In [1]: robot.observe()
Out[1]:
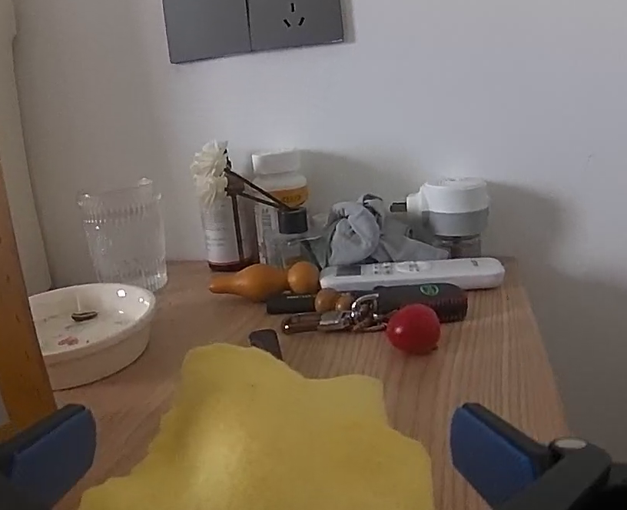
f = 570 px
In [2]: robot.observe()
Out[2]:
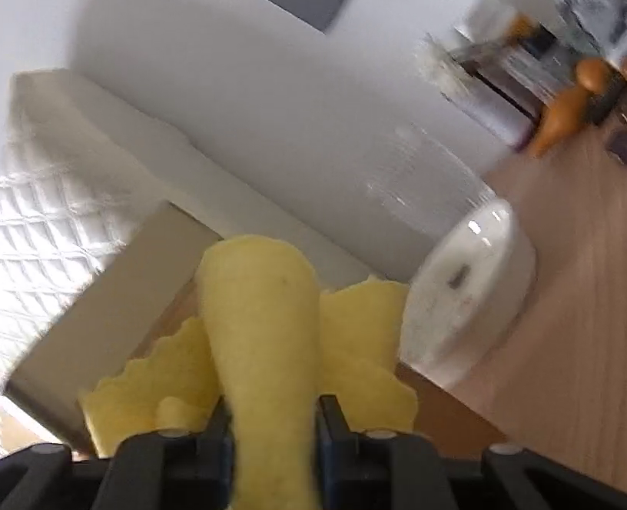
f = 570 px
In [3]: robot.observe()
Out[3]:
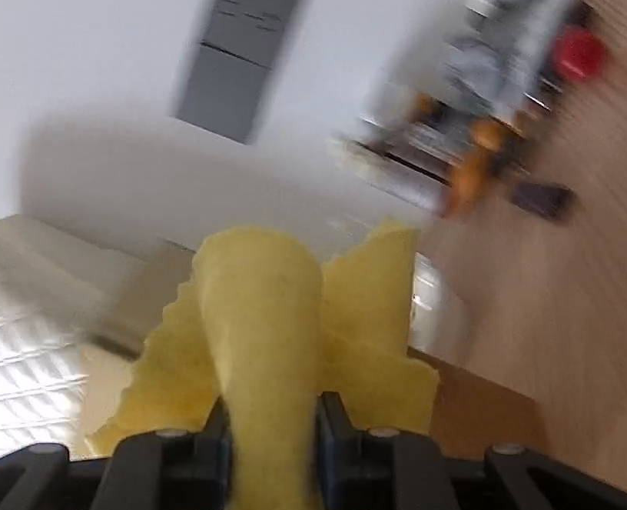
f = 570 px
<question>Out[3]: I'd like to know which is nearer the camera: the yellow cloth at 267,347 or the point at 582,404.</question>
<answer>yellow cloth at 267,347</answer>
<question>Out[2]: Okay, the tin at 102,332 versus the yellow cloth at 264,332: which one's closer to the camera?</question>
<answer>yellow cloth</answer>
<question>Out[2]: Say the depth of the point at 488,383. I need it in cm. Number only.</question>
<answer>29.1</answer>
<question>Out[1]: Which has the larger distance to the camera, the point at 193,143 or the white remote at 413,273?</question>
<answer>point at 193,143</answer>
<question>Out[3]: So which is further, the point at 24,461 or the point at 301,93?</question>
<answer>point at 301,93</answer>
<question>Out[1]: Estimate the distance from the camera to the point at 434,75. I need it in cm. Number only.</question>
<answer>50.0</answer>
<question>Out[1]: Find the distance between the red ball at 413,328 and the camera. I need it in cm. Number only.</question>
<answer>33.8</answer>
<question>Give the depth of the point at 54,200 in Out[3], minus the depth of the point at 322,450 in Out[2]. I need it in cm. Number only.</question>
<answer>58.0</answer>
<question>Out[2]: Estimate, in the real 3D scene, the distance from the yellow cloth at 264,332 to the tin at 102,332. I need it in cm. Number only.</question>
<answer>7.9</answer>
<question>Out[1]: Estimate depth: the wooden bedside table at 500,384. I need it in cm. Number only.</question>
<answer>30.8</answer>
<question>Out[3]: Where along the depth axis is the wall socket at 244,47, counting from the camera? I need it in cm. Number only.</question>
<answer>55.0</answer>
